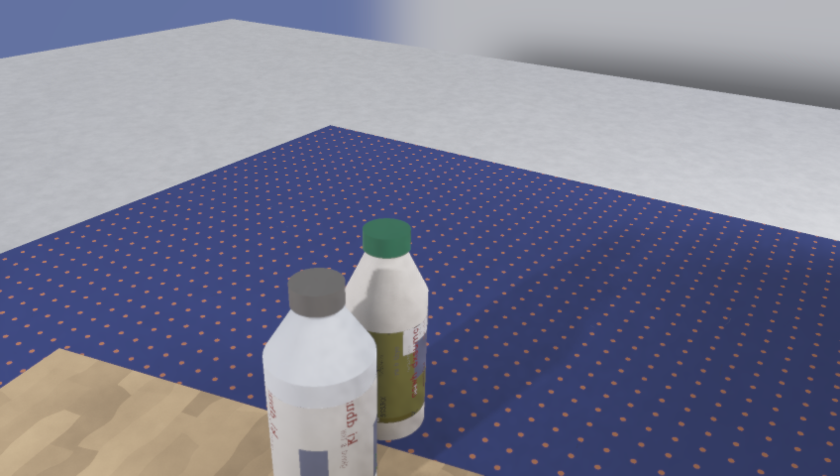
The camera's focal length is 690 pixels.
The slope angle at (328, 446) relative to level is 90°.
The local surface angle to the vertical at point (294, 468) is 0°.
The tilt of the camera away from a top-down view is 63°.
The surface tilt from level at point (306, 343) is 58°.
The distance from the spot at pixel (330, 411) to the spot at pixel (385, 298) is 3 inches.
